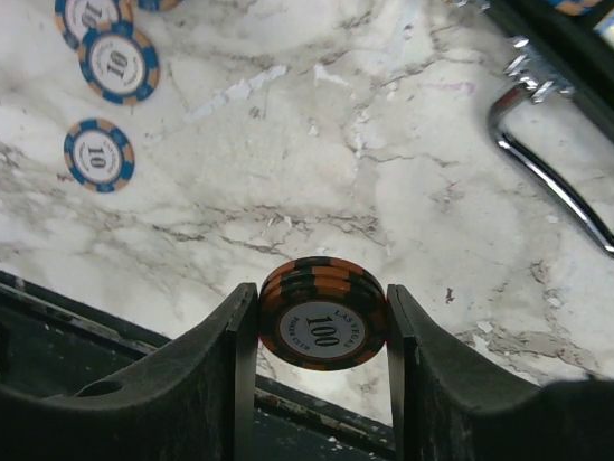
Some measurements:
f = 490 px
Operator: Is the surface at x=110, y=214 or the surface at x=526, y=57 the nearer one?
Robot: the surface at x=526, y=57
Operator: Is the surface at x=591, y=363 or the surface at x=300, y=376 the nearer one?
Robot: the surface at x=591, y=363
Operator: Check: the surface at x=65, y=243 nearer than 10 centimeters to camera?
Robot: no
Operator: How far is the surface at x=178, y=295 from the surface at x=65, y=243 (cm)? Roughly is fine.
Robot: 7 centimeters
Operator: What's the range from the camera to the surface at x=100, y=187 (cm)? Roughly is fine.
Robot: 28 centimeters
